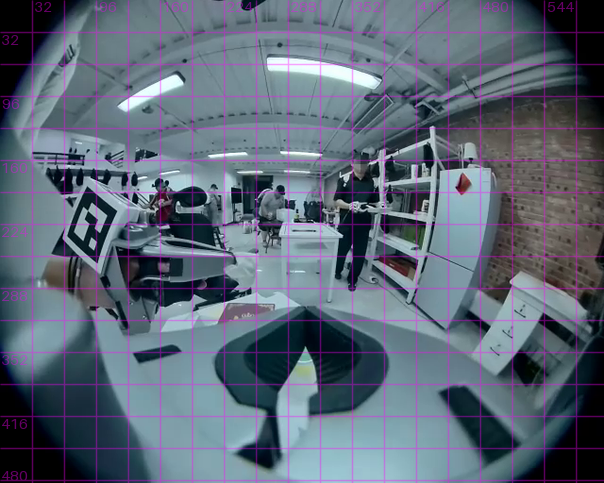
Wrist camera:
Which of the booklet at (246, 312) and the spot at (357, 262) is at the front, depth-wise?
the booklet at (246, 312)
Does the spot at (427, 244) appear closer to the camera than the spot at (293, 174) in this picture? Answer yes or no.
yes
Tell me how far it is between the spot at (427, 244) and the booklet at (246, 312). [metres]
1.69m
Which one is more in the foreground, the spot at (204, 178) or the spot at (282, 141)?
the spot at (282, 141)
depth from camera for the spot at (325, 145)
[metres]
3.92m
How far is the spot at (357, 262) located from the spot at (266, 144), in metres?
4.25m
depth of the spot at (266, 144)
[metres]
3.84m
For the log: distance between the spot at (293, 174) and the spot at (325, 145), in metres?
1.56m
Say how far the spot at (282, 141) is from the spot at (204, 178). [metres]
3.32m
